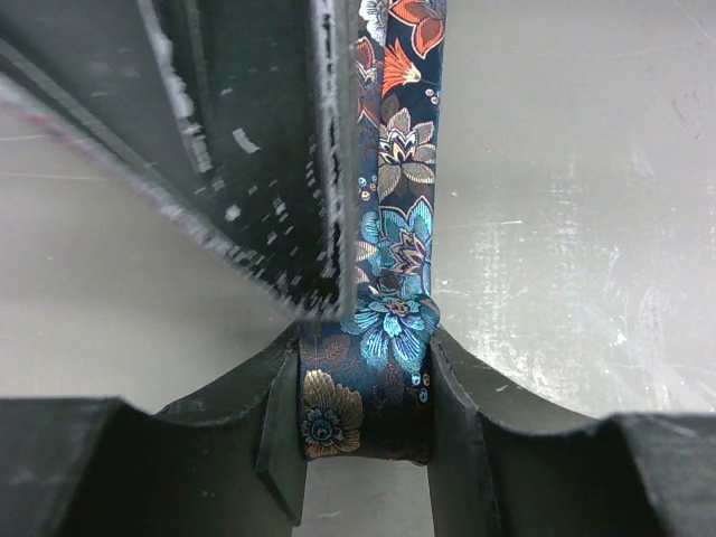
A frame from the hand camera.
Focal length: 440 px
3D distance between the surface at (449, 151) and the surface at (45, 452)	14.8 cm
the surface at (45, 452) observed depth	3.2 cm
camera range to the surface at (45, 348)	15.4 cm
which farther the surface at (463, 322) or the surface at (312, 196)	the surface at (463, 322)
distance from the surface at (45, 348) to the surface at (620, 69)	23.2 cm
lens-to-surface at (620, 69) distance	16.0 cm
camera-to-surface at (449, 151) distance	15.8 cm
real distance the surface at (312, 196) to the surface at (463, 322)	9.5 cm
